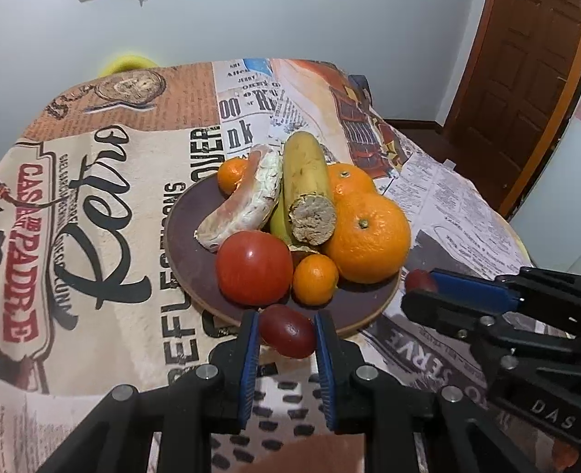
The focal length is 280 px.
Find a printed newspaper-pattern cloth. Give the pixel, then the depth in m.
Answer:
(81, 236), 0.201 m

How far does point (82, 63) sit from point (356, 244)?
128.2 cm

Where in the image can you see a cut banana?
(309, 188)

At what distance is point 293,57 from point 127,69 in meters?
0.772

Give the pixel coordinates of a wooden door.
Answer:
[532, 64]

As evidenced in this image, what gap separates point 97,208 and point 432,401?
29.2 centimetres

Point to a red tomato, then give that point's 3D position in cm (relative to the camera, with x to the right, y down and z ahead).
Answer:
(253, 267), at (-2.1, 1.7, 15.9)

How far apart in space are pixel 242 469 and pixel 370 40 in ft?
5.610

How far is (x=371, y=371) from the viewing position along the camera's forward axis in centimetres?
7.6

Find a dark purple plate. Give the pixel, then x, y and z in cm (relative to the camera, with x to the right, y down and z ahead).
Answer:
(192, 207), at (-8.3, -2.5, 22.9)

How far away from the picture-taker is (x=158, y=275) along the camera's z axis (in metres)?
0.195

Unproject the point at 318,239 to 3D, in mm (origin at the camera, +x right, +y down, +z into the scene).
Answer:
(18, 2, 186)

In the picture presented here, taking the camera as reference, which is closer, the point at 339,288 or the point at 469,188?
the point at 339,288

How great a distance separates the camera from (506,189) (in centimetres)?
150.1

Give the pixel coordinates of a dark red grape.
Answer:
(288, 331)

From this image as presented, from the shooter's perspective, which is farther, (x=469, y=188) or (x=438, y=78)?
(x=438, y=78)

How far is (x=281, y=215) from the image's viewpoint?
210mm

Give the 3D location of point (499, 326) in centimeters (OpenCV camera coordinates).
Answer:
(8.8, 3.7, 9.0)

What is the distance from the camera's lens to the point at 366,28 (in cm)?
116.9

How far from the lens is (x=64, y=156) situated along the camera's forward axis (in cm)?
27.1

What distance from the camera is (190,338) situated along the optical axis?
0.170m

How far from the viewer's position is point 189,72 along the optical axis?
0.448 metres

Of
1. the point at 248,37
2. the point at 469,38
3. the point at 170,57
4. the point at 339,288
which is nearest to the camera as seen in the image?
the point at 339,288
